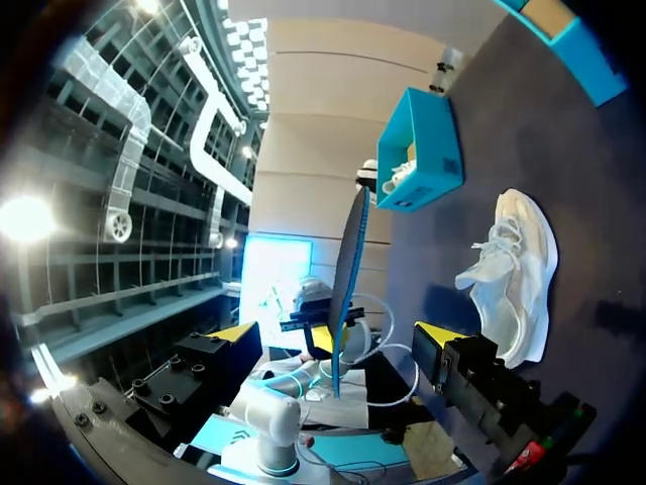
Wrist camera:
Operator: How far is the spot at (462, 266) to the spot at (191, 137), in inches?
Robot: Around 234.2 inches.
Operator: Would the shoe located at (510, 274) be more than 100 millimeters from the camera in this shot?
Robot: Yes.
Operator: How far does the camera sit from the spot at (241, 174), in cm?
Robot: Around 598.2 centimeters.
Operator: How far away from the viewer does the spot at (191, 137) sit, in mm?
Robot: Around 3863 millimeters.
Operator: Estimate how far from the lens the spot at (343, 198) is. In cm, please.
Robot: Around 213.7 centimeters.
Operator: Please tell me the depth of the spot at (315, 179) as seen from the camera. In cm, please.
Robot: Around 211.2 centimeters.
